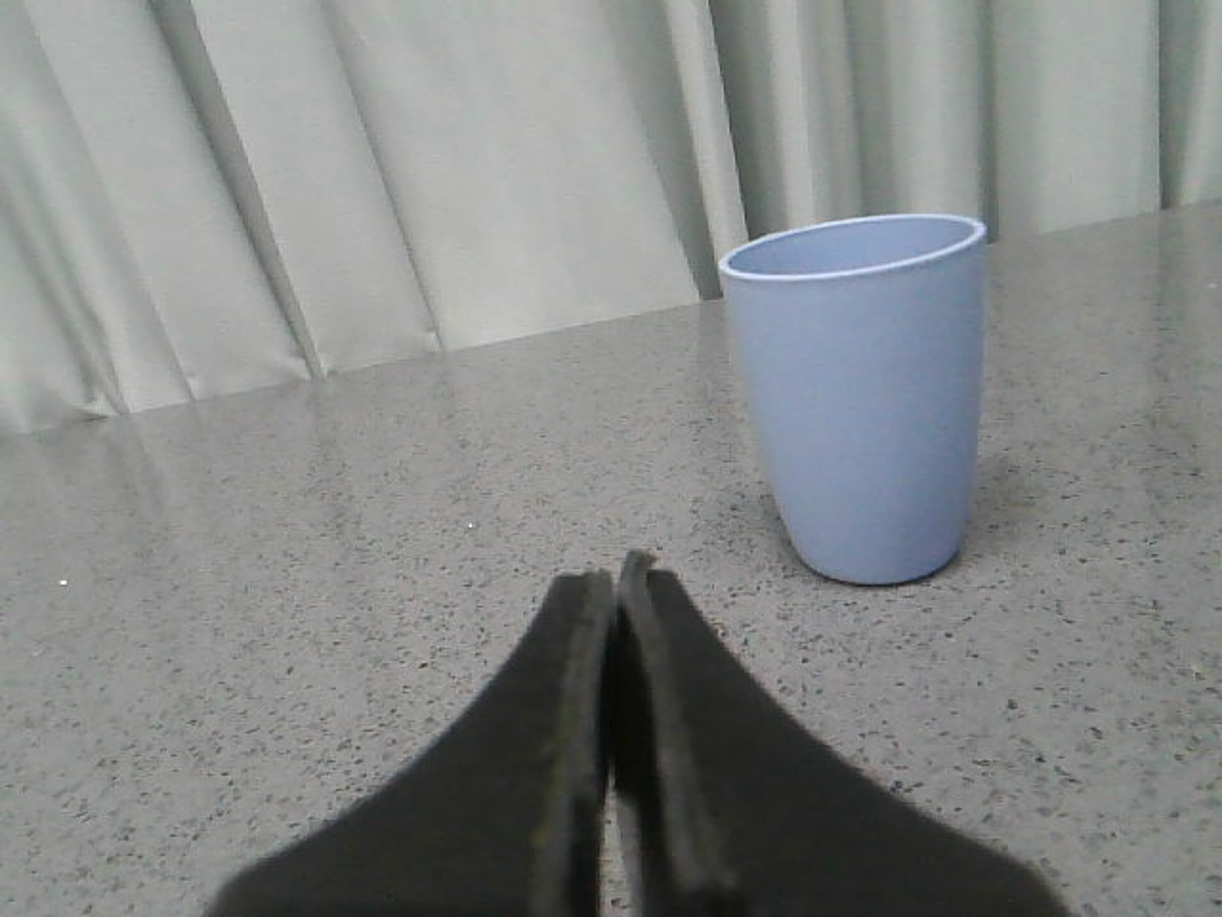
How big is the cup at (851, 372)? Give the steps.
True size ≈ 12.0 cm
Opposite edges: (851, 220), (851, 581)
Size in the image = 581 - 220 = 361 px
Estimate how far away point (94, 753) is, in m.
0.289
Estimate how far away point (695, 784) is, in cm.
7.0
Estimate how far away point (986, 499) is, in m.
0.338
